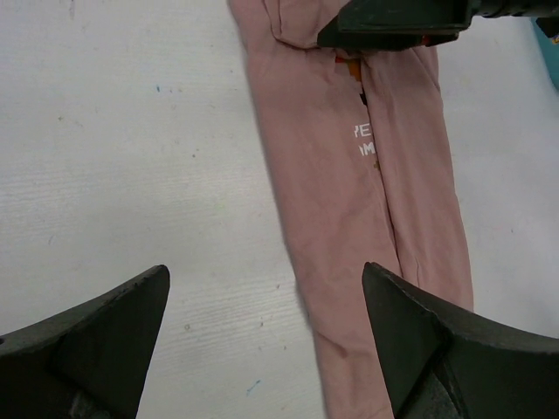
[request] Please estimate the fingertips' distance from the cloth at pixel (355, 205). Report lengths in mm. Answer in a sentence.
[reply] The fingertips are 221 millimeters from the cloth at pixel (355, 205).
